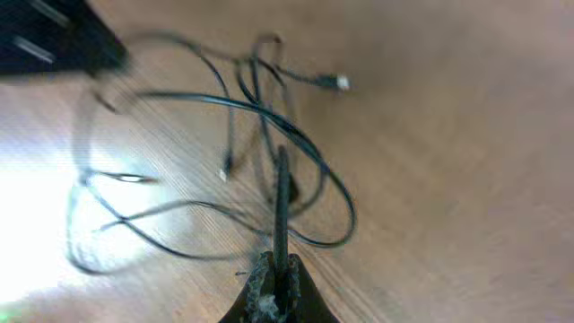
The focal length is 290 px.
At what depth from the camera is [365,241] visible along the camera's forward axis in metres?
0.235

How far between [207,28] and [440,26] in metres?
0.236

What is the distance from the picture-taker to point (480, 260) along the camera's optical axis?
8.32 inches

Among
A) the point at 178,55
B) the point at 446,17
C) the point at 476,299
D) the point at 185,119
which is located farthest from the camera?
the point at 178,55

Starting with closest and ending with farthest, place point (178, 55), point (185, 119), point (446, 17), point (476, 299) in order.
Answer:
point (476, 299)
point (446, 17)
point (185, 119)
point (178, 55)

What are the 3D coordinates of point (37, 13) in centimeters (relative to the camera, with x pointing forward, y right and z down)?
(14.5, -12.4, -7.4)

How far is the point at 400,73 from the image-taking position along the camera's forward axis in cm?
25.6

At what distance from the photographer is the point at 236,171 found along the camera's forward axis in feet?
0.915

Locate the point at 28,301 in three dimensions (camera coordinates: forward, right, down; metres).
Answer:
(0.313, -0.278, 0.153)

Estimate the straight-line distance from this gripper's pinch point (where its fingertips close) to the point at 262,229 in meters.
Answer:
0.170

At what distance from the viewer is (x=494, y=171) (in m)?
0.221

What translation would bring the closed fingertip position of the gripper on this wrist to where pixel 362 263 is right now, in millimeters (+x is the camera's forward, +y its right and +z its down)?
(138, 63, 47)

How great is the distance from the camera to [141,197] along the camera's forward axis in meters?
0.302

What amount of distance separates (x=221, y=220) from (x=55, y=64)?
0.561ft

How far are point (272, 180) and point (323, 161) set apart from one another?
50 millimetres

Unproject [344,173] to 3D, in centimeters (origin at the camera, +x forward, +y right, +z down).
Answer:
(25.1, 5.2, 1.1)

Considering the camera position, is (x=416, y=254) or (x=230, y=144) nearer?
(x=416, y=254)

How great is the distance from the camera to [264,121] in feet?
0.924

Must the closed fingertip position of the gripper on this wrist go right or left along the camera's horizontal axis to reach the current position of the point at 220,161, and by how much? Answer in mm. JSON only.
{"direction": "left", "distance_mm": 63}

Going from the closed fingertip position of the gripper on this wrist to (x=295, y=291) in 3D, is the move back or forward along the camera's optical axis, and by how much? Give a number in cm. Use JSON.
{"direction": "back", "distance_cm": 2.8}

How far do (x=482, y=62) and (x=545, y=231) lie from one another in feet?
0.454

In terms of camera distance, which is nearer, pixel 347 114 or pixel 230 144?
pixel 347 114

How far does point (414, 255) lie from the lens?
0.224 m

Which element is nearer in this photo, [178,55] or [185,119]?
[185,119]

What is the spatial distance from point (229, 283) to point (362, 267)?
117 millimetres

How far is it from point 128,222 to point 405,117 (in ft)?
0.945

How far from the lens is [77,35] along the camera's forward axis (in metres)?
0.167
